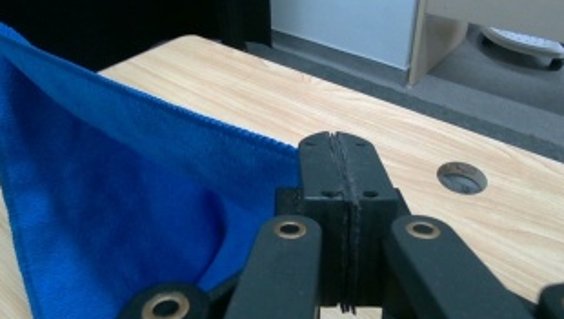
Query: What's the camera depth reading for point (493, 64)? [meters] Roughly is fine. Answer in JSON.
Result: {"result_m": 1.8}
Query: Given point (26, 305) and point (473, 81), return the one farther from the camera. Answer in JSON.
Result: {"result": "point (473, 81)"}
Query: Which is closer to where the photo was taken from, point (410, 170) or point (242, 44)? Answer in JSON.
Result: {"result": "point (410, 170)"}
